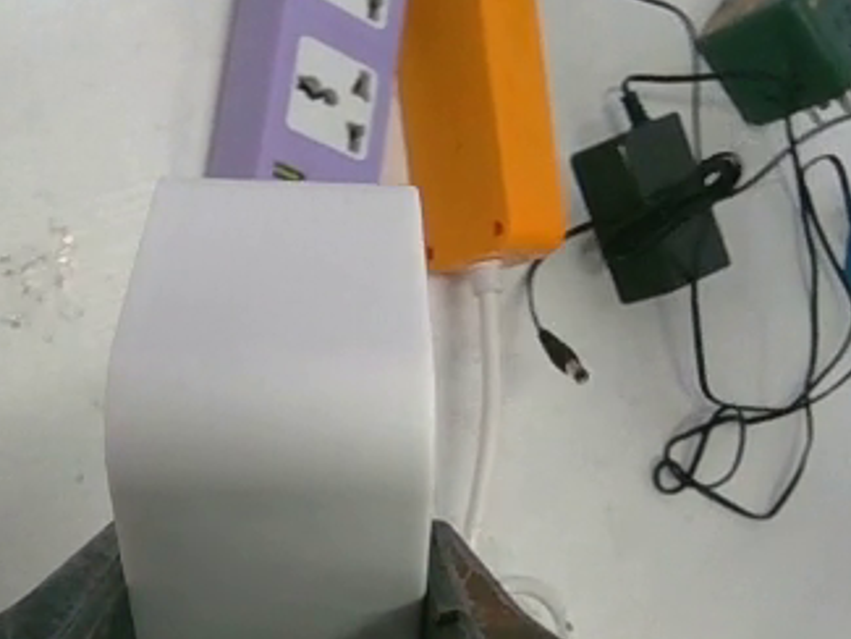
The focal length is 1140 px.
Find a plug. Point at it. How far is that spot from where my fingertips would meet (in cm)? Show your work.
Where the fingertips would meet: pixel (289, 539), depth: about 14.9 cm
Plug: pixel (299, 119), depth: about 37.0 cm
Ahead = object depth - fingertip depth = 37.0 - 14.9 = 22.1 cm
Right of the fingertips: about -0.4 cm
Down from the fingertips: about -11.2 cm
Total distance = sqrt(ahead^2 + right^2 + down^2) = sqrt(22.1^2 + (-0.4)^2 + (-11.2)^2) = 24.8 cm
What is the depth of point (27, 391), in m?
0.342
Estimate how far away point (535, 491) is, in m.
0.461
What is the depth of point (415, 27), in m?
0.432
